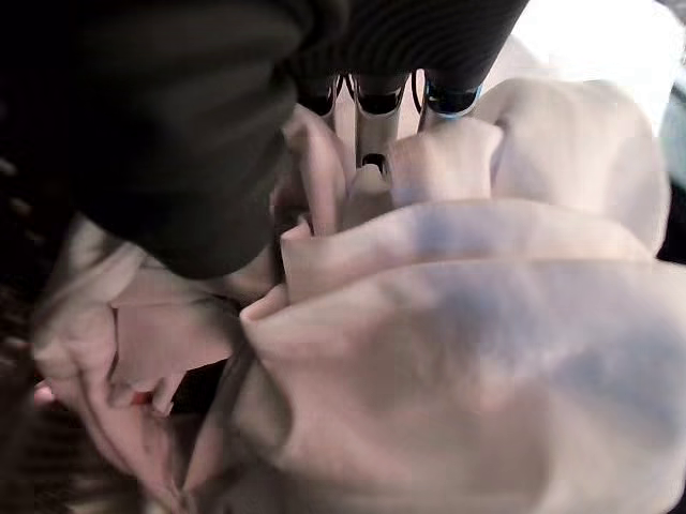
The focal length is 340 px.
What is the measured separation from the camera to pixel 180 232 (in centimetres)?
7.3

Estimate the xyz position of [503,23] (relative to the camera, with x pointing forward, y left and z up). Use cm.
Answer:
(6.9, -3.6, 5.1)

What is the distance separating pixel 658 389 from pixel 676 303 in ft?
0.078

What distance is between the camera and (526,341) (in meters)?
0.093

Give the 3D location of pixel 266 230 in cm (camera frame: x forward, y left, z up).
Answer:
(8.9, 1.6, 1.1)

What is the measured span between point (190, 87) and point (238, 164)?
0.018 meters

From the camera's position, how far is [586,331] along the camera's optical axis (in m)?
0.094

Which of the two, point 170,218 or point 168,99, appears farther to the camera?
point 170,218

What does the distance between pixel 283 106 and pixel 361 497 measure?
107 mm

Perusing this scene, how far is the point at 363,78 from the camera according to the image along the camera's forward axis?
11.2 cm

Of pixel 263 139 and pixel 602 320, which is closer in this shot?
pixel 263 139

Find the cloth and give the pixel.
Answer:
[482,344]

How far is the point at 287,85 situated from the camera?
64 millimetres

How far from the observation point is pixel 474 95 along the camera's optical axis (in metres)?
0.094

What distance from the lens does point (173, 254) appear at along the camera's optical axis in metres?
0.080

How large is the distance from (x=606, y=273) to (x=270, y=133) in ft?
0.321

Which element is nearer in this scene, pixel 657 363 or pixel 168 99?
pixel 168 99

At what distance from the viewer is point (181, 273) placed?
9.0 centimetres
